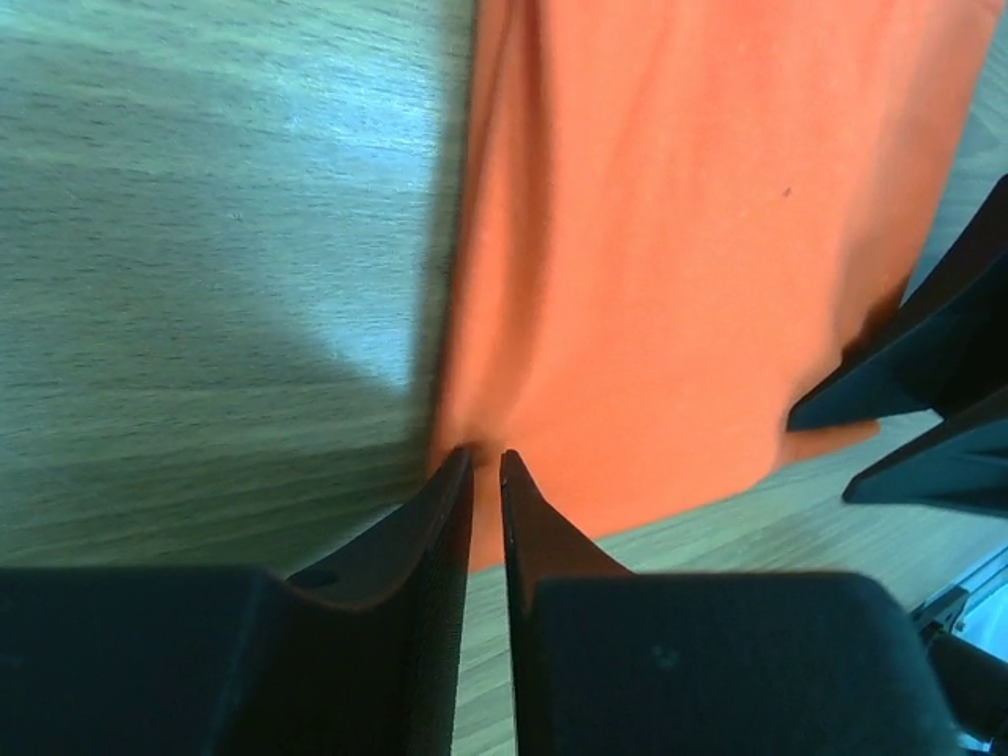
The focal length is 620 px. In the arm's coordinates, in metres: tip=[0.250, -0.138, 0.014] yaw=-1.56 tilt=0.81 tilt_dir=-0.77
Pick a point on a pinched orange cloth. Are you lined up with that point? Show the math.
Pinched orange cloth: at (704, 181)
Spot straight below the gripper: (474, 447)
Error right in the image ~ 0.081 m
Error up in the image ~ 0.061 m
Image right, in the arm's axes = (cos(yaw), sin(yaw)) = (cos(-1.56), sin(-1.56)) = (0.011, -1.000)
Image up, in the arm's axes = (-sin(yaw), cos(yaw)) = (1.000, 0.011)
Move = error right * image right + error up * image up = 0.081 * (0.011, -1.000) + 0.061 * (1.000, 0.011) = (0.062, -0.080) m
Target = tip + move = (0.250, -0.138) + (0.062, -0.080) = (0.312, -0.218) m
Distance to move = sqrt(0.062**2 + (-0.080)**2) = 0.101 m
Lined up (within 0.02 m)? 0.101 >= 0.02, so no
